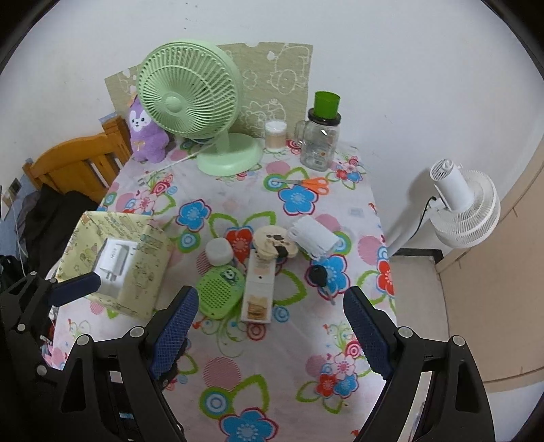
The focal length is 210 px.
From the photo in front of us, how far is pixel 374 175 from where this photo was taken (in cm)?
64.8

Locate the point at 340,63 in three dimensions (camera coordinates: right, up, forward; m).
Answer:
(0.168, 0.406, 0.358)

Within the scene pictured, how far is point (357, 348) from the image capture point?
0.271 meters

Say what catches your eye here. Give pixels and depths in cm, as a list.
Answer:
- table (272, 357): 27.0 cm

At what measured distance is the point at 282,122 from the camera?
47.8 cm

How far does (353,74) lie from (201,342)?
0.648 meters

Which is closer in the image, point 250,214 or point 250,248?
point 250,248

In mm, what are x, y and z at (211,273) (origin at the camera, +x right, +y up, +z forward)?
(-98, -68, 334)

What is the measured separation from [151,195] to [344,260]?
449 mm

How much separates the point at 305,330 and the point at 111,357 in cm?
28.3

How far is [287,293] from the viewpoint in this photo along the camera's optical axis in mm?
325

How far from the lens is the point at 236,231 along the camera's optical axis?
389 millimetres

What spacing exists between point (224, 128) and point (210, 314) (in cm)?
32.6

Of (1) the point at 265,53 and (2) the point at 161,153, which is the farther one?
(2) the point at 161,153

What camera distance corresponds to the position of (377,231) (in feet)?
1.277

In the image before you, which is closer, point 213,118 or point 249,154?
point 213,118

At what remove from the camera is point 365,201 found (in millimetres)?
431

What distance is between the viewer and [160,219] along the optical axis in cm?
40.6
